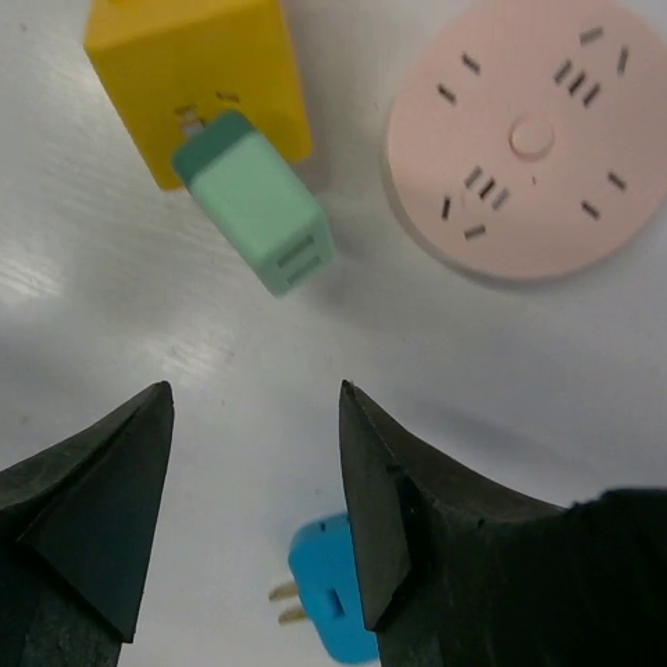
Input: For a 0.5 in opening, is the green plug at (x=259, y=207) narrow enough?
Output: no
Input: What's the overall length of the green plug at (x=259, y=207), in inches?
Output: ~2.1 in
